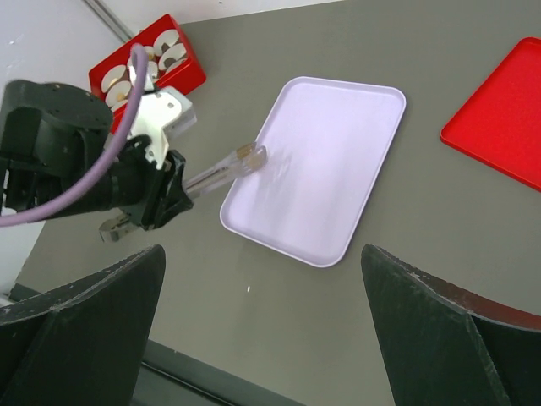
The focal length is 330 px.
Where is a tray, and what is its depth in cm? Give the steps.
Position in the image: (327, 133)
Opposite edges: (275, 249), (346, 82)
Size in the image = √((346 - 275)² + (249 - 82)²) = 181 px
Real size ≈ 30.8 cm
Depth = focal length · real size / size in the image = 330 · 30.8 / 181 = 56.2 cm
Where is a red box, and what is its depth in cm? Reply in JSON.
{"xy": [187, 76], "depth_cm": 68.9}
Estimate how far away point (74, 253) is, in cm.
67.1
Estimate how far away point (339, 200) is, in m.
0.49
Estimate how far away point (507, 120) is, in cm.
44.8
